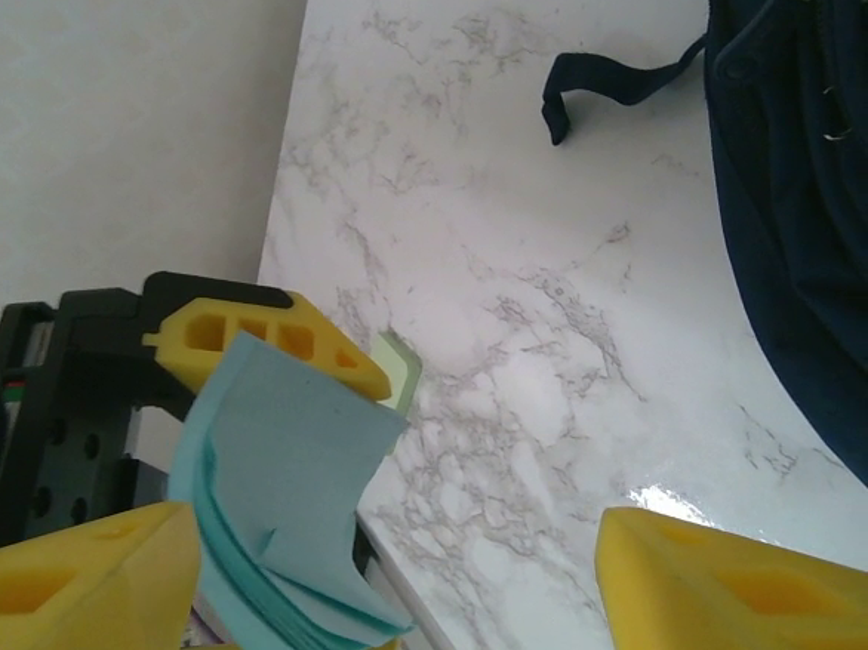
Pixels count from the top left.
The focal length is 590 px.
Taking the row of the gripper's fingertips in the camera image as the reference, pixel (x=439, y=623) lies below it.
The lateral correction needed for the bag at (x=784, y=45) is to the right.
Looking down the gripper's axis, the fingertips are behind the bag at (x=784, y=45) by 0.10 m.
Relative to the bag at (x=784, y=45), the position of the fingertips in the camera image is lower.
